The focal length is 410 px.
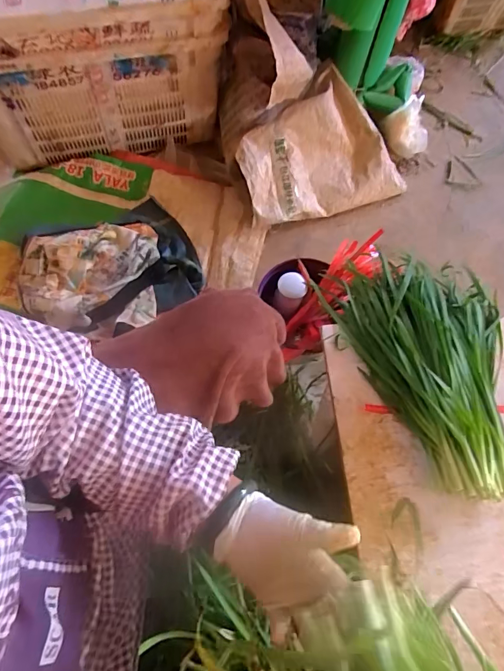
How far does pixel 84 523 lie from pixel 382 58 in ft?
4.73

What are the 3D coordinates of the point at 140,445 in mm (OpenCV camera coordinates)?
(-103, 100, 380)

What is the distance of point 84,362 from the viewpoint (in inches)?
14.68

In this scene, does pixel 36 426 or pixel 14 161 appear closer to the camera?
pixel 36 426

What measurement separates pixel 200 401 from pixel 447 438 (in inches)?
14.05

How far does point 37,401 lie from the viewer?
0.30 meters

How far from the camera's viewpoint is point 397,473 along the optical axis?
62.1 cm

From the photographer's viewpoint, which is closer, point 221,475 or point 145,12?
point 221,475

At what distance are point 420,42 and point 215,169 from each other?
3.994 feet

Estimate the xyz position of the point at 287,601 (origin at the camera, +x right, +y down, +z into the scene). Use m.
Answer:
(0.032, 0.242, 0.388)

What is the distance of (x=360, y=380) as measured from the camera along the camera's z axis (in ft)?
2.20

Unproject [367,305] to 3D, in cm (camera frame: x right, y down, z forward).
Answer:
(20.1, -5.6, 71.8)

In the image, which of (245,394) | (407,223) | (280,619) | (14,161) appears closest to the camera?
(280,619)

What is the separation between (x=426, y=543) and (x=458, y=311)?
375 mm

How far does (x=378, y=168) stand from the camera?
120.3 centimetres

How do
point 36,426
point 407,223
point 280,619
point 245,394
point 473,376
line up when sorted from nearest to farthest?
point 36,426
point 280,619
point 245,394
point 473,376
point 407,223

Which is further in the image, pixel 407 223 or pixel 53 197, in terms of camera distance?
pixel 407 223

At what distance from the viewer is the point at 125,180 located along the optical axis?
113.2 cm

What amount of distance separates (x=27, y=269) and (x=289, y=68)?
0.75 metres

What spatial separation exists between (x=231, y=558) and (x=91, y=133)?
3.560ft

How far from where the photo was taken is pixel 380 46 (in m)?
1.17

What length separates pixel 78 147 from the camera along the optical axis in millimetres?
1093

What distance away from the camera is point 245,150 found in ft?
3.47
